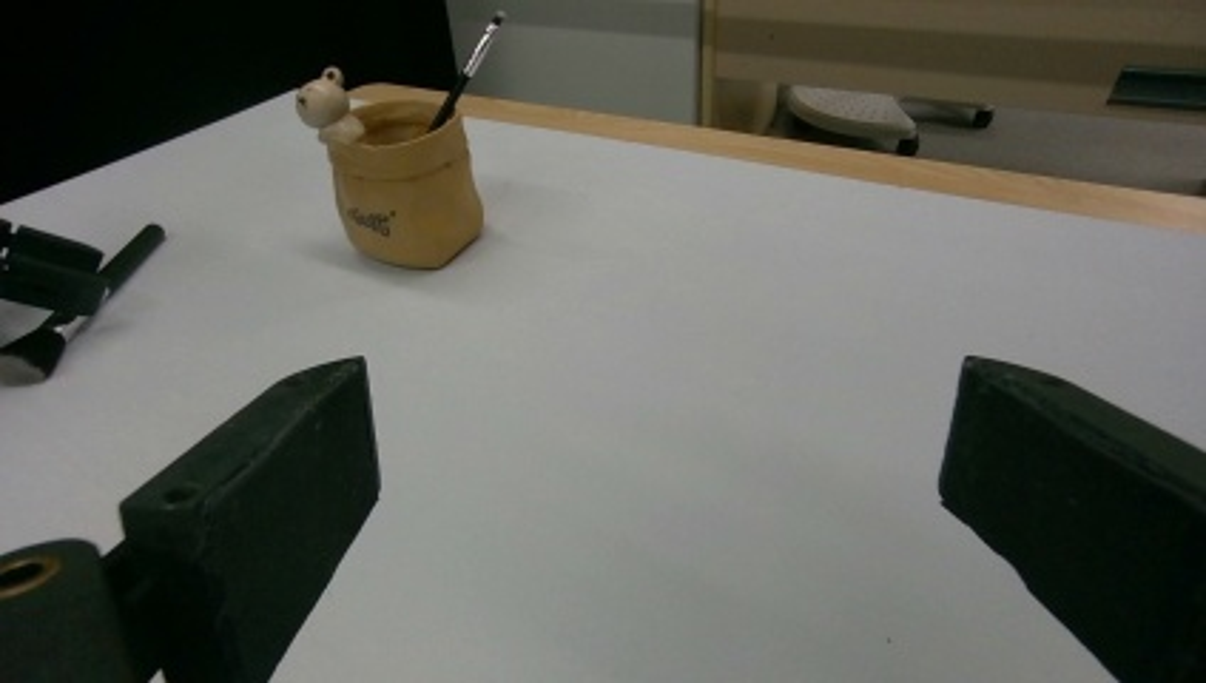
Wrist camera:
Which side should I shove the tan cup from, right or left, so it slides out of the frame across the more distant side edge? Left.
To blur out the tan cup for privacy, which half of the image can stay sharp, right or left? Right.
